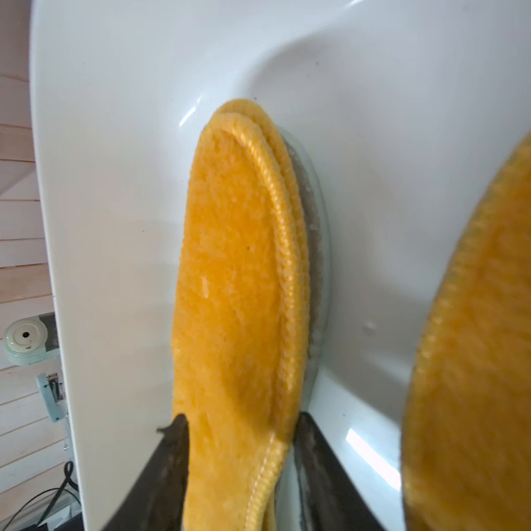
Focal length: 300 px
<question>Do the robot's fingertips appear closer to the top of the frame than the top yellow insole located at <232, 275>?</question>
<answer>No.</answer>
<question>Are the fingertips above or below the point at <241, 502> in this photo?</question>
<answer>In the photo, the fingertips are above the point at <241, 502>.</answer>
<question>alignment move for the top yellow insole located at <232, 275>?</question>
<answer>0.5 cm left and 3.8 cm up to line up with the top yellow insole located at <232, 275>.</answer>
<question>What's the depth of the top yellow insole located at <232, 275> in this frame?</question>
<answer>Looks like 10.3 cm.</answer>
